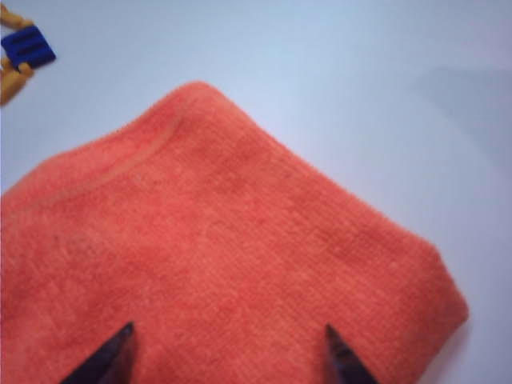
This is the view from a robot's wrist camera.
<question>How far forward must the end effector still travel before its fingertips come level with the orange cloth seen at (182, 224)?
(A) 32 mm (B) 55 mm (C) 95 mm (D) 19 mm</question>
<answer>(B)</answer>
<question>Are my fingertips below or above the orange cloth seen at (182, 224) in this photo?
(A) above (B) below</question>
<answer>(B)</answer>
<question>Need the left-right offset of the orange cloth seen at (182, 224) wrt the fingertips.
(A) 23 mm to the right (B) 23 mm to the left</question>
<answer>(B)</answer>
